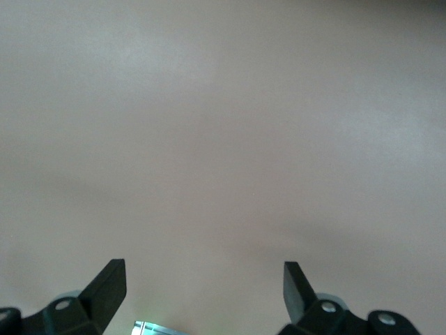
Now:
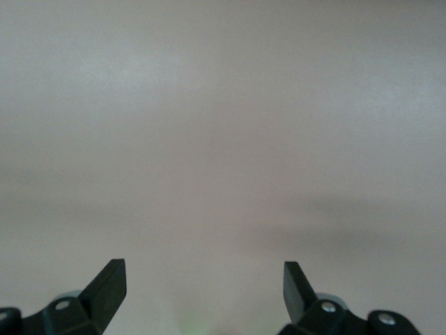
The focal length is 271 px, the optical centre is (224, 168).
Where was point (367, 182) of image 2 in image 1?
[340, 199]
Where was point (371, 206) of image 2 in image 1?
[340, 224]
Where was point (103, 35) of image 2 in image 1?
[112, 10]
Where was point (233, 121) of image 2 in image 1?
[223, 117]
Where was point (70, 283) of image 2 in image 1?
[34, 248]
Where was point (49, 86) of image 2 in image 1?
[50, 50]
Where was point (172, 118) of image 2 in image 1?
[164, 103]
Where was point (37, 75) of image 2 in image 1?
[39, 37]
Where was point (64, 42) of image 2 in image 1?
[72, 10]
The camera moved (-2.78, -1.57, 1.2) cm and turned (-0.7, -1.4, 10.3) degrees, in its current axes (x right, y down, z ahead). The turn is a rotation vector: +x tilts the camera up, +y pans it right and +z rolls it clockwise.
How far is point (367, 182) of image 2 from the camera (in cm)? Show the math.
Same point in image 1: (340, 199)
Lens distortion: small
Without the rotation = (340, 199) rotated by (0.7, 1.4, -10.3) degrees = (351, 174)
Shift in x = 351 − 367 = -16 px
Pixels from centre = 351 − 224 = 127 px
Depth = (focal length × move right − pixels from centre × move ahead) ÷ shift = (271 × (-2.78) − 127 × 1.2) ÷ (-16) = (-753.38 − 152.4) ÷ (-16) = -905.78 ÷ (-16) = 56.6 cm
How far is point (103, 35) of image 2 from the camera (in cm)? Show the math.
Same point in image 1: (112, 10)
Lens distortion: small
Without the rotation = (112, 10) rotated by (0.7, 1.4, -10.3) degrees = (92, 29)
Shift in x = 92 − 103 = -11 px
Pixels from centre = 92 − 224 = -132 px
Depth = (focal length × move right − pixels from centre × move ahead) ÷ shift = (271 × (-2.78) − (-132) × 1.2) ÷ (-11) = (-753.38 − (-158.4)) ÷ (-11) = -594.98 ÷ (-11) = 54.1 cm
